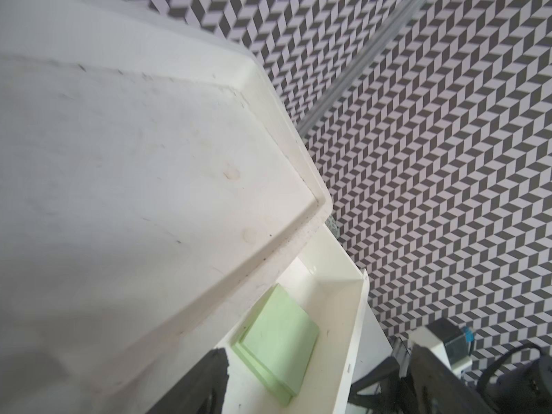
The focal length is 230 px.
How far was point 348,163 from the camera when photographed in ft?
2.353

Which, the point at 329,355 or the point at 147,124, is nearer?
the point at 147,124

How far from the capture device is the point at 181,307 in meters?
0.139

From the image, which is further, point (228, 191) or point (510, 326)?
point (510, 326)

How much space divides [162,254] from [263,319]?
0.133 m

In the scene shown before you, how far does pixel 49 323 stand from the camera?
0.362 ft

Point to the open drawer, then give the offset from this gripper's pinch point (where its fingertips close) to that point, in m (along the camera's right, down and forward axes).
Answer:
(347, 340), offset (0.061, 0.074, 0.134)

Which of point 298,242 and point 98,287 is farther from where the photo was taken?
point 298,242

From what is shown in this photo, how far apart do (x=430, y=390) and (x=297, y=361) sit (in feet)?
0.650

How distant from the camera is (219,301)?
149 millimetres

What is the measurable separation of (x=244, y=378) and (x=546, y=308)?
2.298 feet

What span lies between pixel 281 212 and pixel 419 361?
0.170m

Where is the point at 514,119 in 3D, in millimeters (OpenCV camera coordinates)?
(528, -185, 454)

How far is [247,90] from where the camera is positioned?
0.937 ft

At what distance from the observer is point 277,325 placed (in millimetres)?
244

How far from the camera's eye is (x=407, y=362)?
29.8cm

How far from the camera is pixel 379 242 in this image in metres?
0.681

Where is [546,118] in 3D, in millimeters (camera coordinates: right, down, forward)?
(565, -178, 420)
